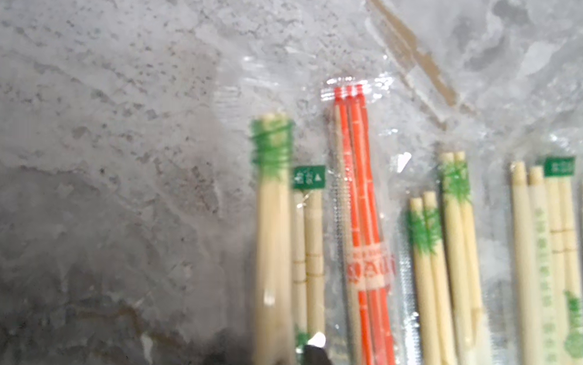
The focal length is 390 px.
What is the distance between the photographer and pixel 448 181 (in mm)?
125

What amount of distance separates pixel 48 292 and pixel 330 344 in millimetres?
77

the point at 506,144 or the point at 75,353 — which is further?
the point at 506,144

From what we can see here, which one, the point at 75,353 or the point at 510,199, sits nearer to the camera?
the point at 75,353

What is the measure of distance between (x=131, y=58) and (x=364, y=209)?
0.076 m

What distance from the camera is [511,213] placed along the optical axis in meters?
0.135

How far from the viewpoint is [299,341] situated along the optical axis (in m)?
0.113

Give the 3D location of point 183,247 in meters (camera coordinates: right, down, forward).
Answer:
(-0.030, 0.016, 0.107)

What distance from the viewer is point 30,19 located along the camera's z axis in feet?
0.307

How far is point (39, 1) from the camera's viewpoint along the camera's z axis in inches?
3.69

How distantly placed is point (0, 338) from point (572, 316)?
16.8cm

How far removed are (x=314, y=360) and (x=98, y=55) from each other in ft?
0.292

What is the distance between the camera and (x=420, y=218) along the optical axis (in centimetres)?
12.4

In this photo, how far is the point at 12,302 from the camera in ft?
0.314

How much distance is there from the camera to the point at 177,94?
0.343 feet

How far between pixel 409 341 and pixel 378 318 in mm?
14

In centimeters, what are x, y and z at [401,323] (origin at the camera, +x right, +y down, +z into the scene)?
(3.2, 3.9, 12.5)

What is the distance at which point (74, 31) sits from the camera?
0.096 m

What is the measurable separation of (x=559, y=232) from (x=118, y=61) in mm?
145

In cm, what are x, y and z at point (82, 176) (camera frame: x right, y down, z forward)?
(-5.4, -0.2, 9.9)
